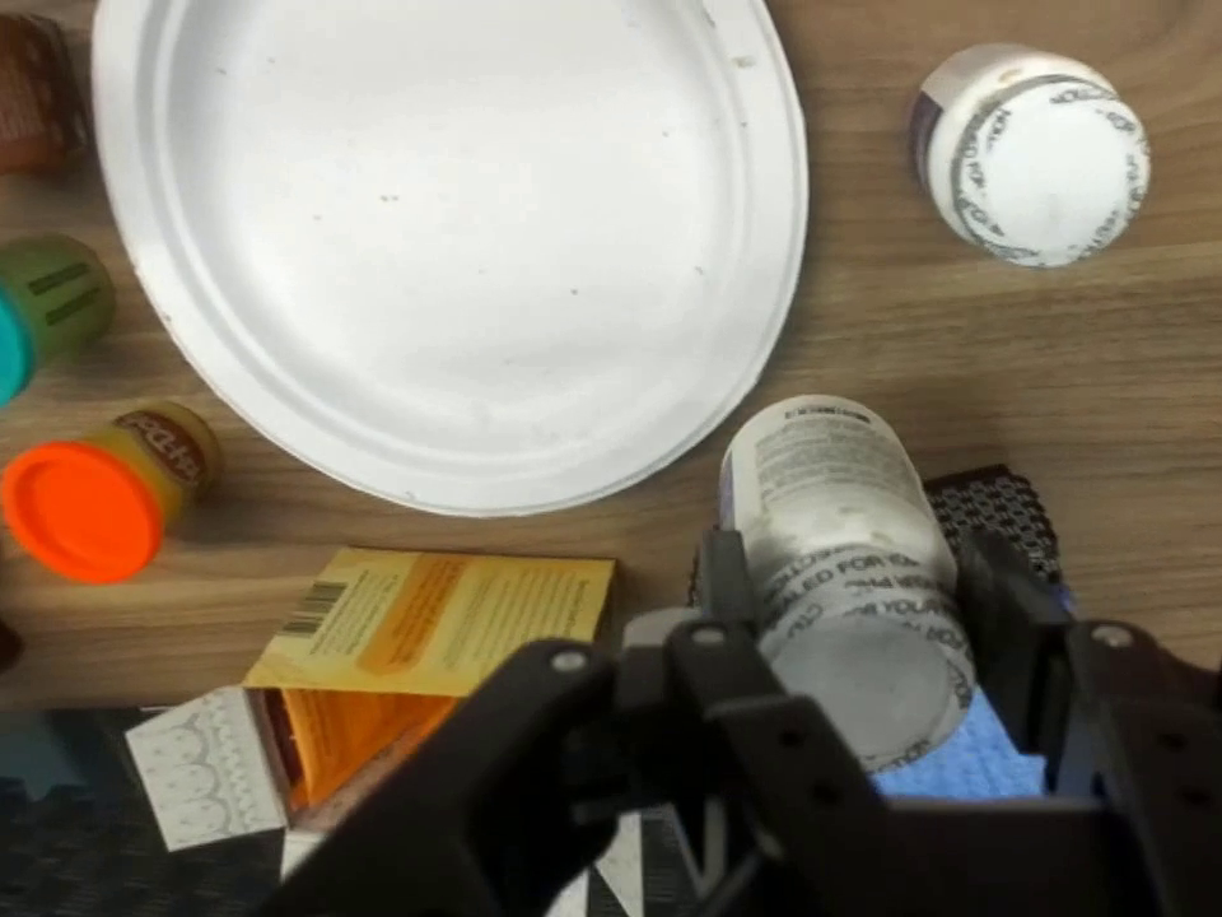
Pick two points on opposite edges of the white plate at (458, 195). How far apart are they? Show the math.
Actual span ~ 21.6 cm
Opposite edges: (133, 257), (800, 257)
Span in the image = 800 - 133 = 667 px
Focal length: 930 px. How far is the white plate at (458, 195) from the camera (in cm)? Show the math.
Depth = focal length * actual span / span in the image = 930 * 21.6 / 667 = 30.1 cm
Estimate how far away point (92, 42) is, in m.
0.294
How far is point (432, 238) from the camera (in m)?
0.310
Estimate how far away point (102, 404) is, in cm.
35.3
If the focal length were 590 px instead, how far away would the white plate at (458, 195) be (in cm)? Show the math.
Depth = focal length * actual span / span in the image = 590 * 21.6 / 667 = 19.1 cm
